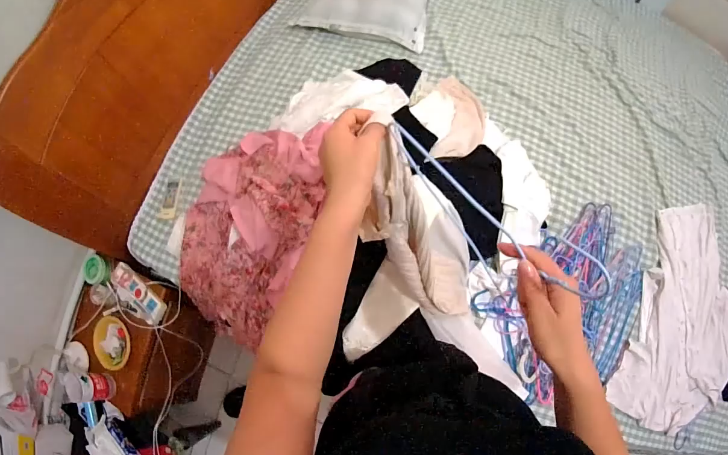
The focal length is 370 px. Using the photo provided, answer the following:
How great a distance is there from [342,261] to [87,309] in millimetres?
985

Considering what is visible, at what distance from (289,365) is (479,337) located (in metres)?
0.578

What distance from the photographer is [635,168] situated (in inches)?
35.72

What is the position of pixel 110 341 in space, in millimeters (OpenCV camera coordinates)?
(-756, 332, 873)

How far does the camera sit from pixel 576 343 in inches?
11.33

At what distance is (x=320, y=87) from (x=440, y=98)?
35.4cm

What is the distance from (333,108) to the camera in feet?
2.924

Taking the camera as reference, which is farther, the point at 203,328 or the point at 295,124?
the point at 203,328

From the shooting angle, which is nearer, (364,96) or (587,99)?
(364,96)

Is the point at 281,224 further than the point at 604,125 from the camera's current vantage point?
No

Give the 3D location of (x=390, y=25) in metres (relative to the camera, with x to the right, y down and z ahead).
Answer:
(0.078, -0.656, 1.081)

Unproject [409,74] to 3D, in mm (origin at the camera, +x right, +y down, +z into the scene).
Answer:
(134, -466, 1060)

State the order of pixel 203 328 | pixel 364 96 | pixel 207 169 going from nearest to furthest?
pixel 364 96
pixel 207 169
pixel 203 328

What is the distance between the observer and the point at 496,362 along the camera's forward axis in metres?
0.777

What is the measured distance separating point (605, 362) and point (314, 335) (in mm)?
821

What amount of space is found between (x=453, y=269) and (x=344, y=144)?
0.511 metres

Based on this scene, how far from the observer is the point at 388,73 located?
107.1 cm

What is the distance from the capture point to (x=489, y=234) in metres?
0.855

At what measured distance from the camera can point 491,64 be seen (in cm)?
105.9

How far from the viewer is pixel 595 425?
290mm

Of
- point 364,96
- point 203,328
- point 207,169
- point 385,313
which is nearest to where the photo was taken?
point 385,313

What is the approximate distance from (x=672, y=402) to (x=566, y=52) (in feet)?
3.891

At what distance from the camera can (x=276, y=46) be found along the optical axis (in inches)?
43.76
